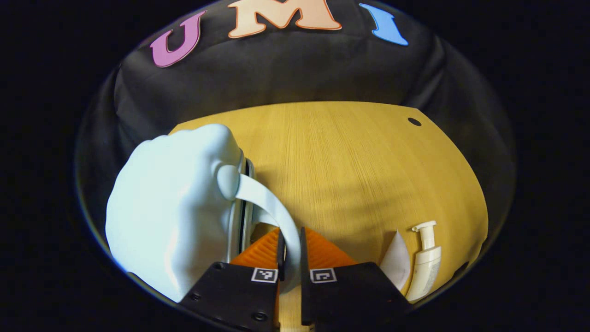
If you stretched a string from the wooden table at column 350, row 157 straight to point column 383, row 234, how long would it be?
Approx. 18.3cm

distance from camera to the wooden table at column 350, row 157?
Approx. 29.1cm

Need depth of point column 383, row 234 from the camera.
Approx. 17.5cm

